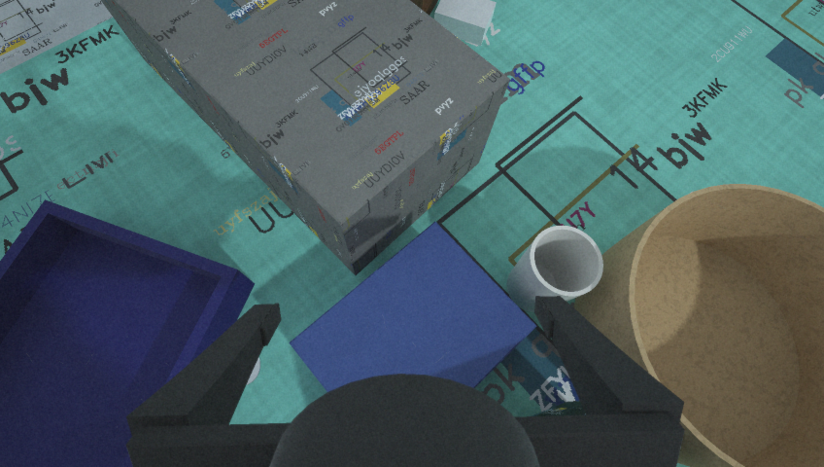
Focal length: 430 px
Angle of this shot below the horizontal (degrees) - 69 degrees
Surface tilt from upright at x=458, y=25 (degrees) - 1 degree
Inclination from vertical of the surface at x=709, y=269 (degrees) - 90 degrees
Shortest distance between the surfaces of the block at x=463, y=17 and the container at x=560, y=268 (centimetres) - 17.1 centimeters
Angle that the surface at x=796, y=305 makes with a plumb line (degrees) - 2 degrees
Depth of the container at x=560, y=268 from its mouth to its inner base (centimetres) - 5.3 centimeters
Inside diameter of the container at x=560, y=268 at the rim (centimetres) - 3.2 centimeters
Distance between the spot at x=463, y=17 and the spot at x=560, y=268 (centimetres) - 19.6 centimeters
